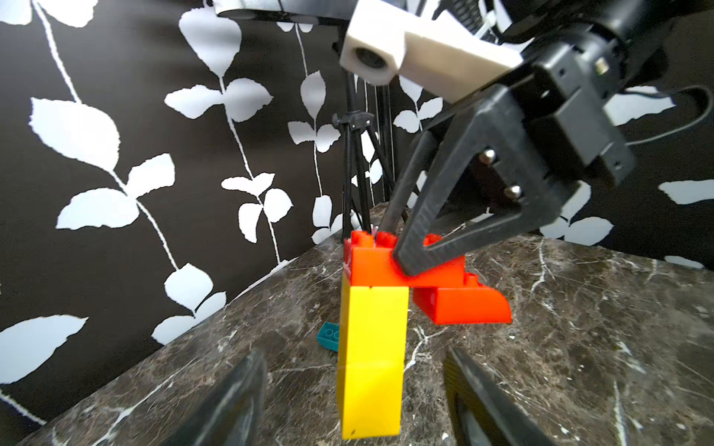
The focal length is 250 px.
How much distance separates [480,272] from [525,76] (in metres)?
0.476

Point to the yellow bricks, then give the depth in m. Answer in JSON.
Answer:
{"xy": [370, 347], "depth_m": 0.131}

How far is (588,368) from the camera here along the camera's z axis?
1.075ft

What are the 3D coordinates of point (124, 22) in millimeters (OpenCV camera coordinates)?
(-337, -271, 371)

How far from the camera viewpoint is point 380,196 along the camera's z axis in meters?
0.918

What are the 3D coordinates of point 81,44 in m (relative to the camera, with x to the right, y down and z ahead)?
(-0.374, -0.224, 0.346)

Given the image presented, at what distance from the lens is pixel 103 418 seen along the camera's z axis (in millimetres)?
356

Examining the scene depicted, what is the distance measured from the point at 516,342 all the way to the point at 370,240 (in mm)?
373

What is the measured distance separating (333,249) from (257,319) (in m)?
0.253

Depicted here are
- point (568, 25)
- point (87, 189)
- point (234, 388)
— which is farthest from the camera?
point (87, 189)

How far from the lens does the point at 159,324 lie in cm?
47.7

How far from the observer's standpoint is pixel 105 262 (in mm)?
405

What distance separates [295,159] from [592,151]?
0.589 meters

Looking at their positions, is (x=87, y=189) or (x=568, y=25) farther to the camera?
(x=87, y=189)

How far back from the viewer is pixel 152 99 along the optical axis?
411mm

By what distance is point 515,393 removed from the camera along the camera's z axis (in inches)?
12.37

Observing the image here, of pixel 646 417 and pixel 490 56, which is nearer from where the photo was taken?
pixel 490 56

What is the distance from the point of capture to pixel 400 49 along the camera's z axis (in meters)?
0.125
